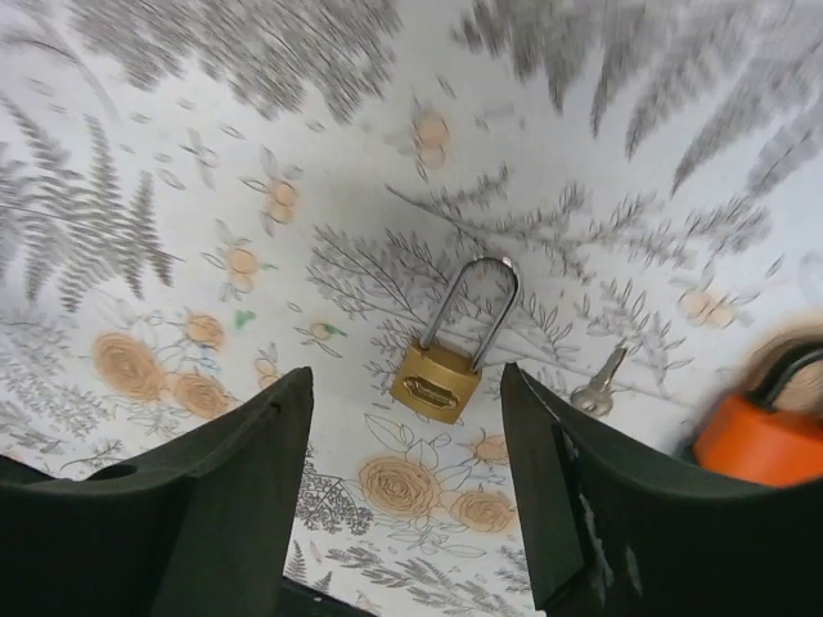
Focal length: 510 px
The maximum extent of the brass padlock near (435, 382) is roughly 69mm.
